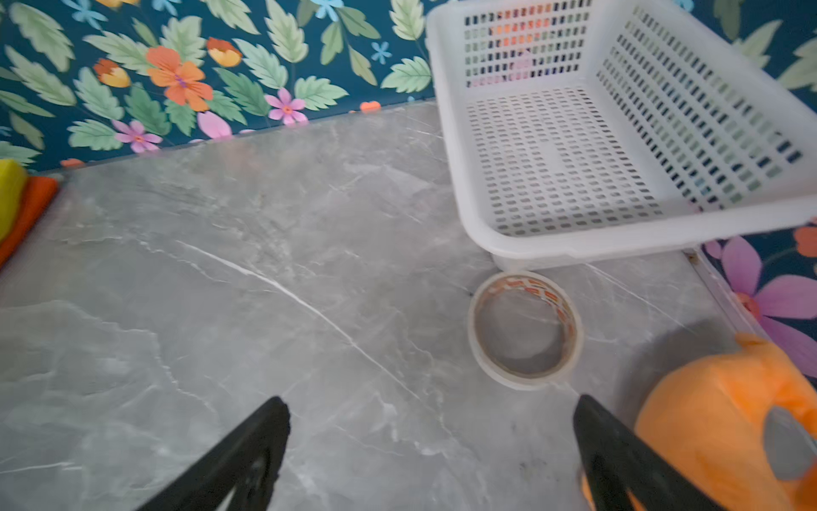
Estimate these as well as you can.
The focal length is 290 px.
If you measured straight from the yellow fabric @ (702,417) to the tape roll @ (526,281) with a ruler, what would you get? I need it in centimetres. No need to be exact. 13 centimetres
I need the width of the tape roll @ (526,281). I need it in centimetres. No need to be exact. 9 centimetres
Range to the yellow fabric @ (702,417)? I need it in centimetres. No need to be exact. 17 centimetres
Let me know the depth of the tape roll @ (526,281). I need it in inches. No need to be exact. 10 inches
